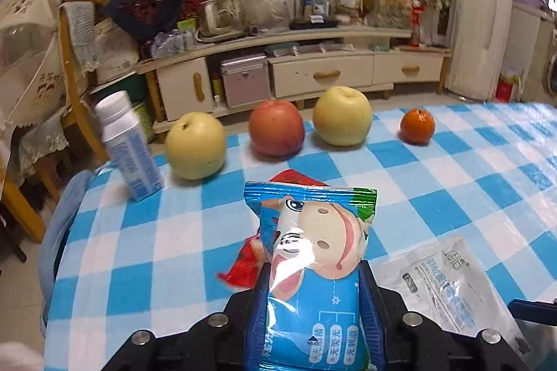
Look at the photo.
Query: Across, is the red apple near (x=277, y=130) bigger than 3.7 centimeters?
[1] Yes [2] No
Result: [1] Yes
Query: How far apart are the small orange near (x=417, y=127) and the red apple near (x=277, y=130) in real space, point to point?
[1] 9.6 centimeters [2] 38.6 centimeters [3] 19.3 centimeters
Result: [3] 19.3 centimeters
Query: Tell me the distance from the viewpoint to the small orange near (x=417, y=127).
[1] 23.3 centimeters [2] 50.5 centimeters [3] 34.3 centimeters [4] 15.8 centimeters
Result: [3] 34.3 centimeters
